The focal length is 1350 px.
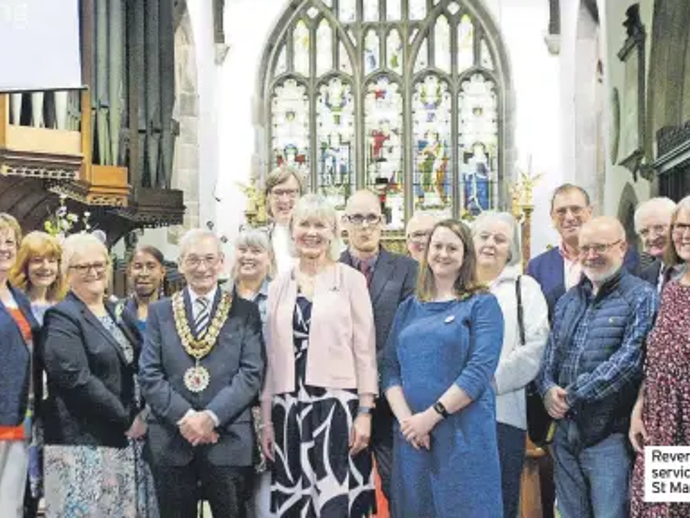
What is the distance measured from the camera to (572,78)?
17.1 meters

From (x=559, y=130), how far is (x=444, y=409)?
13640 millimetres

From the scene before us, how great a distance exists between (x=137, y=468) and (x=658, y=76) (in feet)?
24.7

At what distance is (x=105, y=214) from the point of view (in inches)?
399

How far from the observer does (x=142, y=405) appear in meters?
4.73

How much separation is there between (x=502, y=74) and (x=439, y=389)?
14.4m

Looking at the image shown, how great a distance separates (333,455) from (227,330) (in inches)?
22.0

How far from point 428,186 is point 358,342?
14.1 metres

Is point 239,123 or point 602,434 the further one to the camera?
point 239,123

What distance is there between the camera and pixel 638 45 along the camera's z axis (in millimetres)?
11997

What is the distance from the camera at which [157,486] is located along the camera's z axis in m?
4.55

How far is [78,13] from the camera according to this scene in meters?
5.97

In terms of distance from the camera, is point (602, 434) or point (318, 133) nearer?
point (602, 434)

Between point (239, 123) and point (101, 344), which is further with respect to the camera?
point (239, 123)

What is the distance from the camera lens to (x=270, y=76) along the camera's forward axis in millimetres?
18722

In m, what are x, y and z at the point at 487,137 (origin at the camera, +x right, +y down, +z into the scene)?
(1.96, -1.67, 18.72)

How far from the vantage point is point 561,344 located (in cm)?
475

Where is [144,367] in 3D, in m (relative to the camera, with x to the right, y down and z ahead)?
(-0.68, 0.37, 4.55)

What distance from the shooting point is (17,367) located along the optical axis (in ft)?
15.0

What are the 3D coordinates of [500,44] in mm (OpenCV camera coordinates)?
(2113, -2927, 18528)

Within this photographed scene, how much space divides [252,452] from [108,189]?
4.93 metres
